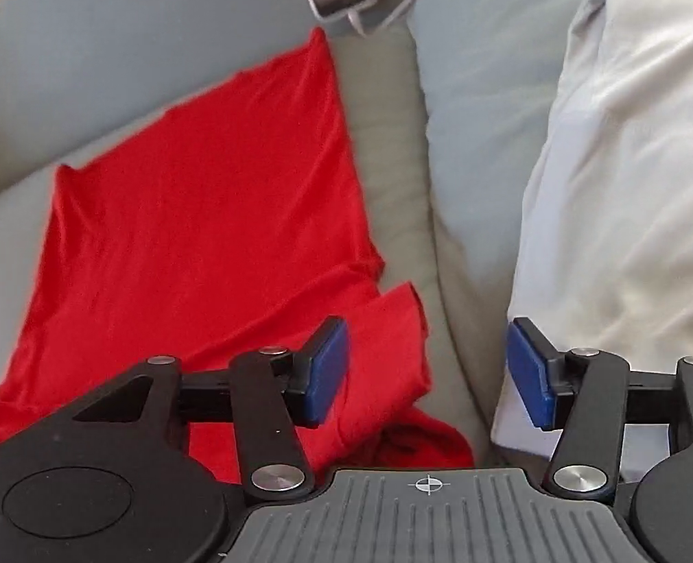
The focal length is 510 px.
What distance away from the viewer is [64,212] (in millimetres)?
527

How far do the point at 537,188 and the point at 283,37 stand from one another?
44.8 cm

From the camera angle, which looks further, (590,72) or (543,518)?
(590,72)

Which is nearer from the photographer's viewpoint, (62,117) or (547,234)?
(547,234)

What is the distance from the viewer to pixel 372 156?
393 mm

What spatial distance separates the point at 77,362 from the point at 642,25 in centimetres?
45.2

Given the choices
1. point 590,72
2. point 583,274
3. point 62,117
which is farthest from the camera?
point 62,117

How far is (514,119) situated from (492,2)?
5.64 inches

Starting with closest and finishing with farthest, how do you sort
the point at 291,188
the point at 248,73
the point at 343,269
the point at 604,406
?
the point at 604,406
the point at 343,269
the point at 291,188
the point at 248,73

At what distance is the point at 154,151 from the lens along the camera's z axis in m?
0.525

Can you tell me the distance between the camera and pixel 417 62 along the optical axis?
45.8 centimetres

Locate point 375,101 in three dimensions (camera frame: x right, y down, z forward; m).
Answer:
(0.023, -0.159, 0.436)

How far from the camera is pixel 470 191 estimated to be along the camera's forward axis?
298mm

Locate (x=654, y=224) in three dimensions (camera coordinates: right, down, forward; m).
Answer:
(0.104, -0.018, 0.152)

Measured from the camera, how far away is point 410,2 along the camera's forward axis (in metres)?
0.490

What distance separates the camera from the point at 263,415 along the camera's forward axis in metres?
0.080

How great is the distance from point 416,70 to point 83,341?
0.388 metres

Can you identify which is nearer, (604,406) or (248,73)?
(604,406)

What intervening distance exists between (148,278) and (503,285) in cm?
28.7

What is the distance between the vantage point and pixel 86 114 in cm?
65.1

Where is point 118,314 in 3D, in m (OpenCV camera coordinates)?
(-0.189, 0.031, 0.394)

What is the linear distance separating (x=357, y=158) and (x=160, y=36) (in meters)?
0.376

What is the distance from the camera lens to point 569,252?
18.0 cm
